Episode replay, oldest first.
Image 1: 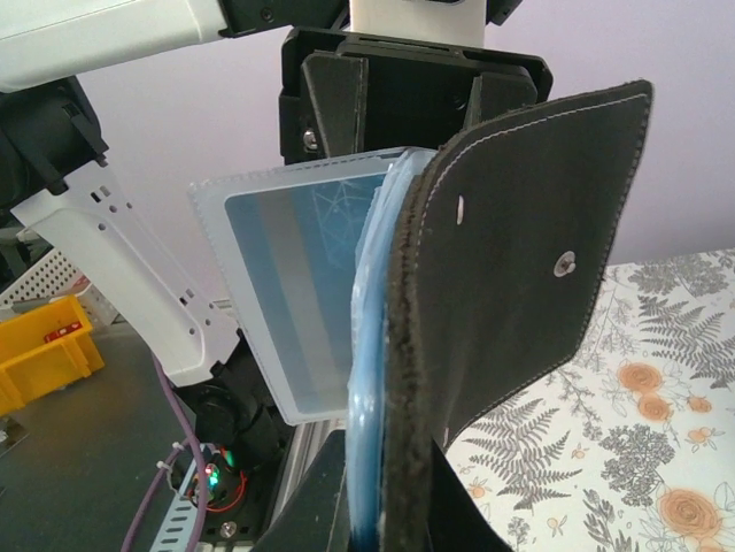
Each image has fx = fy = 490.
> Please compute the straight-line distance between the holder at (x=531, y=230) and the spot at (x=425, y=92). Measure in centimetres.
7.5 cm
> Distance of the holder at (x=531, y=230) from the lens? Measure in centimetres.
12.7 cm
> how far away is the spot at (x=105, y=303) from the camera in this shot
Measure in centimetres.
85.7 cm
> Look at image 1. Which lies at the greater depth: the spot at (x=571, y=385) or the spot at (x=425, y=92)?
the spot at (x=571, y=385)
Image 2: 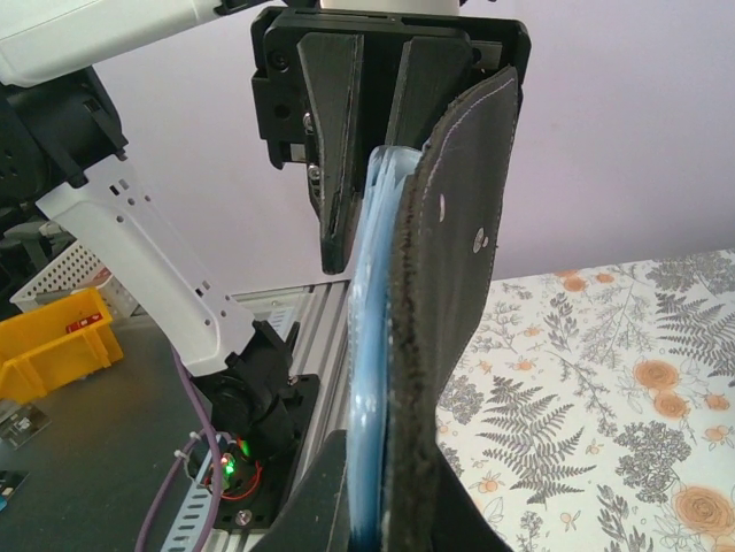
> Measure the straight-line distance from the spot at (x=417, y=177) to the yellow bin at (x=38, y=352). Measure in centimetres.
76.7 cm
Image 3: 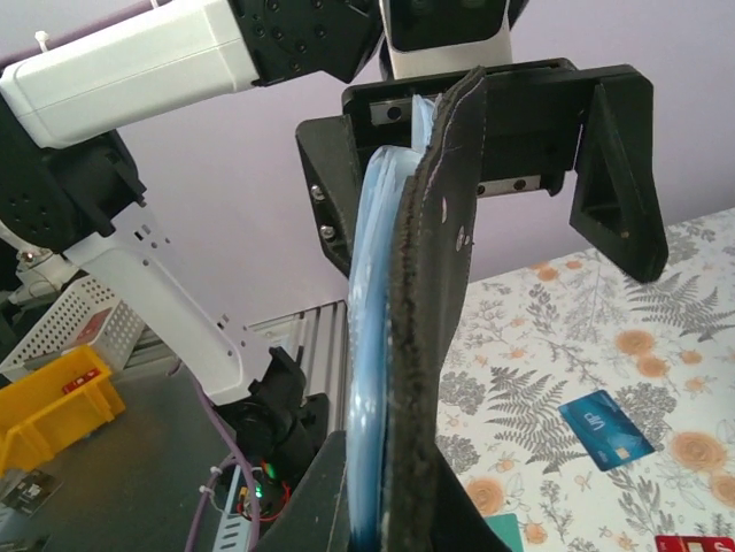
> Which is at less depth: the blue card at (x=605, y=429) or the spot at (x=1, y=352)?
the blue card at (x=605, y=429)
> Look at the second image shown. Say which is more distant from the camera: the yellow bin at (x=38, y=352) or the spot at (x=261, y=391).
the yellow bin at (x=38, y=352)
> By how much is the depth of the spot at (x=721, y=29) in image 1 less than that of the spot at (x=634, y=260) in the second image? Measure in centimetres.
16.3 cm
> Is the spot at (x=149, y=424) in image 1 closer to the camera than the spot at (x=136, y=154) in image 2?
yes
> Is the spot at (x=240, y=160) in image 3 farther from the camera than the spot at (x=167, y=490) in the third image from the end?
yes
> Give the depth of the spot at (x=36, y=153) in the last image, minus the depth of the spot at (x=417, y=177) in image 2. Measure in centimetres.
24.3 cm
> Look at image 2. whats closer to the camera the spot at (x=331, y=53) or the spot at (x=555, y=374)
the spot at (x=331, y=53)
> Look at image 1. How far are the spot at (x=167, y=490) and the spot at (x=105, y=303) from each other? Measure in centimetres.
44.2 cm
